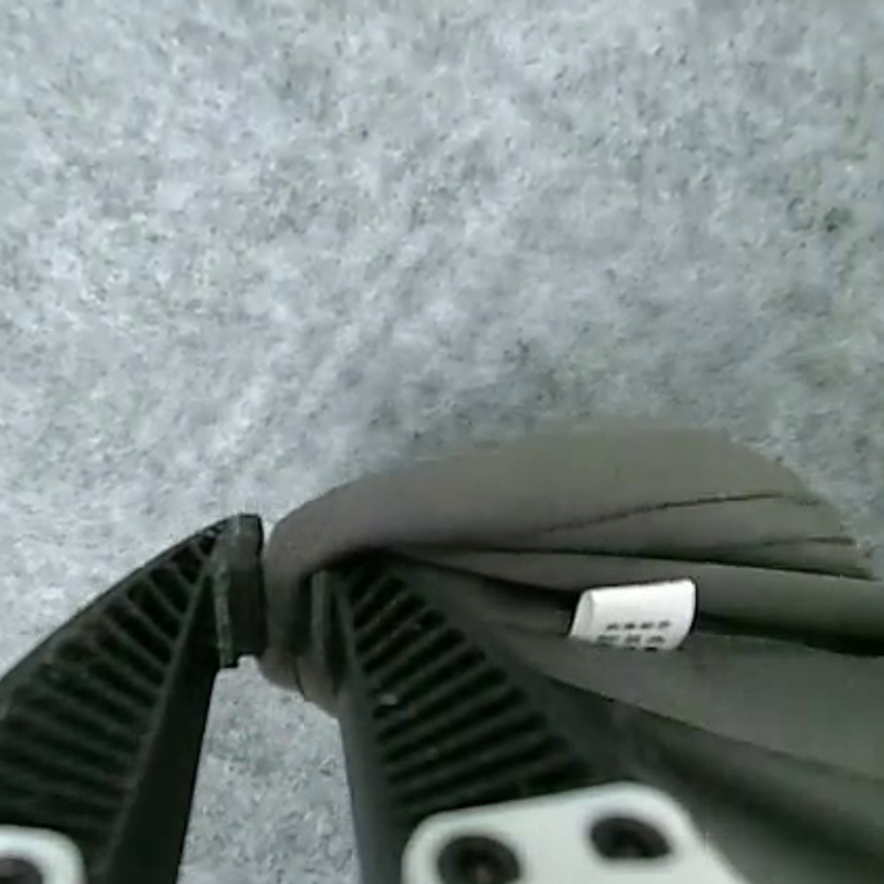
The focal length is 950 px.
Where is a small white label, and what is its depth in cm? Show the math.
Position in the image: (631, 616)
Endpoints: (575, 614), (694, 614)
Size in the image = 694 - 575 = 119 px
Actual size ~ 1.8 cm
Depth = focal length * actual size / size in the image = 950 * 1.8 / 119 = 14.4 cm
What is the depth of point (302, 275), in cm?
15.2
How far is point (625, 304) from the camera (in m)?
0.154
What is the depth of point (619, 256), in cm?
15.2
